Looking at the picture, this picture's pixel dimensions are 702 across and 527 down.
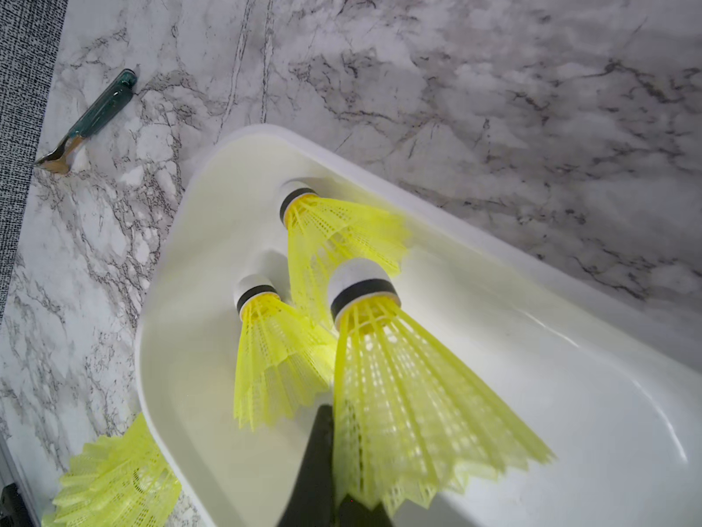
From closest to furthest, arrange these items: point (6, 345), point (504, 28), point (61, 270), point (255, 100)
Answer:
point (504, 28) < point (255, 100) < point (61, 270) < point (6, 345)

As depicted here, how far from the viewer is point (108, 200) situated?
0.29 metres

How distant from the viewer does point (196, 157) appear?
0.781ft

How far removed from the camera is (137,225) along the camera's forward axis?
27.1 cm

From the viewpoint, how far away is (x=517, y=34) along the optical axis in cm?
14.5

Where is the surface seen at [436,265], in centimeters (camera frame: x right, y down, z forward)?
(4.3, 0.0, 15.5)

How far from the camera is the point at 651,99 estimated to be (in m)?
0.13

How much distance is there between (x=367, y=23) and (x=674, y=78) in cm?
14.6

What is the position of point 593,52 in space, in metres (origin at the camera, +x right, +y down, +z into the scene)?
(0.105, -0.086, 0.133)

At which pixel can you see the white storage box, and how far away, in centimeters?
[605, 434], 13.0 centimeters

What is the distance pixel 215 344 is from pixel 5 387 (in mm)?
479

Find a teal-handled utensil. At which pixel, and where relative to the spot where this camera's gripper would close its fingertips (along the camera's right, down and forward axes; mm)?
(104, 109), offset (-248, -195, 186)

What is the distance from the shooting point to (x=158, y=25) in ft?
0.87

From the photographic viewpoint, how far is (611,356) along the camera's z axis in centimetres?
12.8

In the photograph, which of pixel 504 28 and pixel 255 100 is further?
pixel 255 100

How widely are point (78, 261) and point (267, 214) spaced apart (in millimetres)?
293

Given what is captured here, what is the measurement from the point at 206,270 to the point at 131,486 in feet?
0.56

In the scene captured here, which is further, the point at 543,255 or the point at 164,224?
the point at 164,224

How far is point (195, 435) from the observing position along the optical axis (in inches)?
6.07
